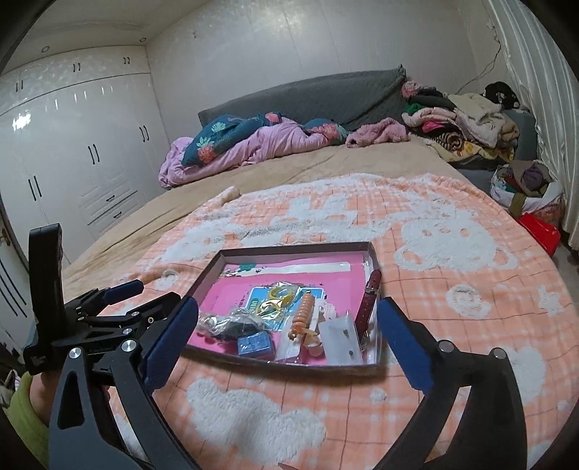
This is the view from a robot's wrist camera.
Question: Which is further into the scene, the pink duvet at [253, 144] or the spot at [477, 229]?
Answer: The pink duvet at [253, 144] is further.

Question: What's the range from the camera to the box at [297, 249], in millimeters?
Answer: It's 410 millimeters away.

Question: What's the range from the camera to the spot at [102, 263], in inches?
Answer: 26.6 inches.

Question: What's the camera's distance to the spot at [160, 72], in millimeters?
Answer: Estimated at 1978 millimeters.

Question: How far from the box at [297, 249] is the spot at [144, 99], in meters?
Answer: Just about 3.055 meters.

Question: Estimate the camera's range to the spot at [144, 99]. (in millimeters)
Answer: The camera is 2006 millimeters from the spot at [144, 99].

